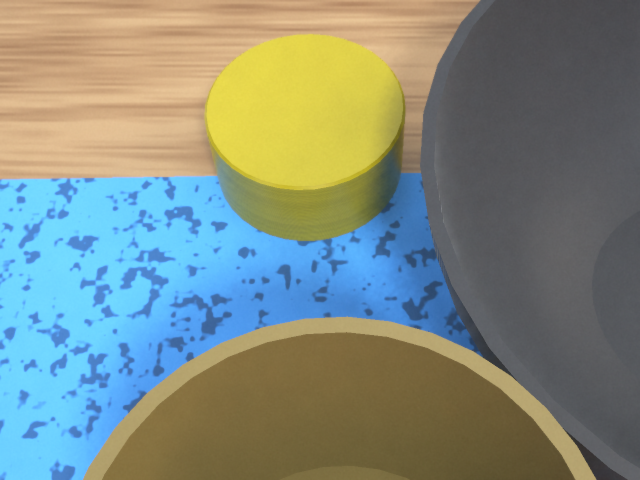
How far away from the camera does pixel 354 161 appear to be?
0.772ft

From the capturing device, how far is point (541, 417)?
14.0cm

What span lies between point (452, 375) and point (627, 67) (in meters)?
0.140

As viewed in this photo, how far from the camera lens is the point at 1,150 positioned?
28.0 centimetres

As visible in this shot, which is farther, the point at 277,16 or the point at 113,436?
the point at 277,16

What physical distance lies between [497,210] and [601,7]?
0.064m

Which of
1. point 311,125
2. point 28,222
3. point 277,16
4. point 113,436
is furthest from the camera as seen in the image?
point 277,16

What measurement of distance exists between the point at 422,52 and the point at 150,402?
18.7 cm

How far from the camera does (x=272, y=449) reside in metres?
0.195

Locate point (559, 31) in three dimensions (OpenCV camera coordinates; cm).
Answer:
(6.6, -5.7, 23.5)

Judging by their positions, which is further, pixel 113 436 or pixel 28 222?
pixel 28 222

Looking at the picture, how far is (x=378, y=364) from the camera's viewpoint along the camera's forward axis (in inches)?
6.27

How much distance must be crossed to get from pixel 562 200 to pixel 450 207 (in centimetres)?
5.8

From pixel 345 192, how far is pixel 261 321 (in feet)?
0.142

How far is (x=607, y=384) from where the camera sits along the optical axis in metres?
0.222

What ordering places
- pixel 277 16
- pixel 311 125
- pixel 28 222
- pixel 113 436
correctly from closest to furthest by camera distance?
1. pixel 113 436
2. pixel 311 125
3. pixel 28 222
4. pixel 277 16

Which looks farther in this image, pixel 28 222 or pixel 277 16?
pixel 277 16

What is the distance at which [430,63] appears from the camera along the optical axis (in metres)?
0.292

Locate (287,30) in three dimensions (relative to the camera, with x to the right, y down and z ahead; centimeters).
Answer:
(-1.1, -7.4, 30.3)

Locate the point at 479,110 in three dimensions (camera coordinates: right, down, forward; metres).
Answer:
(0.041, -0.034, 0.223)

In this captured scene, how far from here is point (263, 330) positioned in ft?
0.493

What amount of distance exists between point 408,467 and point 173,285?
88mm

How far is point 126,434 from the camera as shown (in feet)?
0.464
